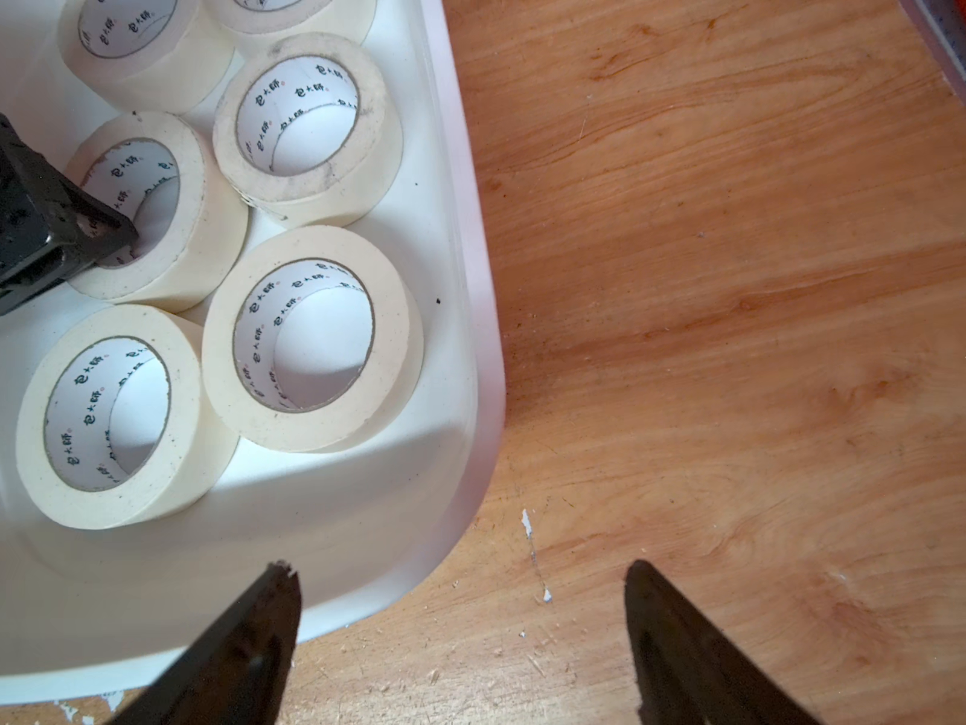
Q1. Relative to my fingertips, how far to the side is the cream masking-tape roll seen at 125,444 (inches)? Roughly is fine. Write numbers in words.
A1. left seven inches

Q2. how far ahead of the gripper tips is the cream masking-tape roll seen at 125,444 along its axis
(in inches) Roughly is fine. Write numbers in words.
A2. four inches

